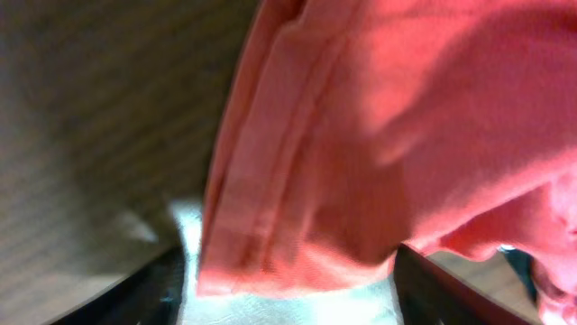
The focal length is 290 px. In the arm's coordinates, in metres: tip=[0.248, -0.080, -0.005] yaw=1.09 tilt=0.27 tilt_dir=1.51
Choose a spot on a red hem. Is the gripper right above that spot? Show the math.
Red hem: pixel (243, 200)
Spot straight below the gripper: (285, 268)
Gap right in the image ≈ -0.011 m
Gap up in the image ≈ 0.024 m
Image right, in the arm's axes = (cos(yaw), sin(yaw)) = (cos(1.09), sin(1.09)) = (0.462, 0.887)
Image up, in the arm's axes = (-sin(yaw), cos(yaw)) = (-0.887, 0.462)
Move = gap right · image right + gap up · image up = -0.011 · (0.462, 0.887) + 0.024 · (-0.887, 0.462) = (-0.026, 0.001) m
New position = tip + move = (0.248, -0.080) + (-0.026, 0.001) = (0.222, -0.079) m
Distance to move = √((-0.026)² + 0.001²) = 0.026 m
Lined up (within 0.02 m)? 0.026 ≥ 0.02, so no
